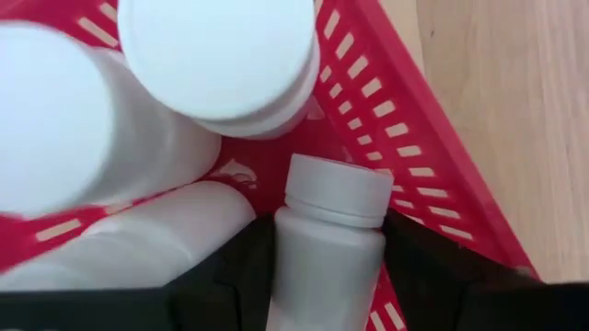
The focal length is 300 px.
From where the picture was taken, the spot at (401, 277) is about 3 in away.
The distance between the lens and the red basket located at (404, 138) is 3 in.
The distance between the camera and the pill bottle located at (328, 248) comes out to 3 in.
In this image, the depth of the spot at (516, 69) is roughly 5 in.
The estimated depth of the spot at (376, 219) from the camera is 3 in.
A string stretched from the red basket located at (404, 138) to the spot at (395, 238) would measure 1 in.
